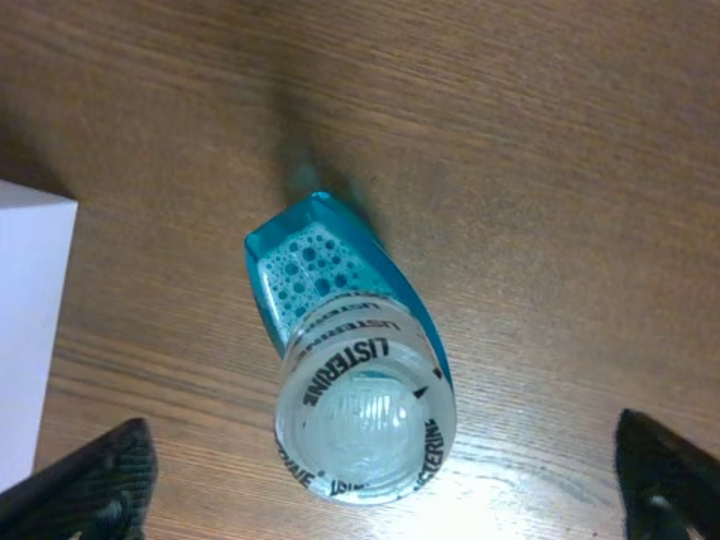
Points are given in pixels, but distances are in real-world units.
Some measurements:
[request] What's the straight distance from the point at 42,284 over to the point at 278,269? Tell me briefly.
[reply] It comes to 17.1cm.
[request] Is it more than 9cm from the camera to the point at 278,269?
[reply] Yes
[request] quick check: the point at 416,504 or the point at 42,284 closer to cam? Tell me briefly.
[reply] Looks like the point at 42,284.
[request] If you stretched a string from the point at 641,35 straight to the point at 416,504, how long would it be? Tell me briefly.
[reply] I'd say 27.9cm.
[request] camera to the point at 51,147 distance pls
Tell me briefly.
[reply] 23.7cm.
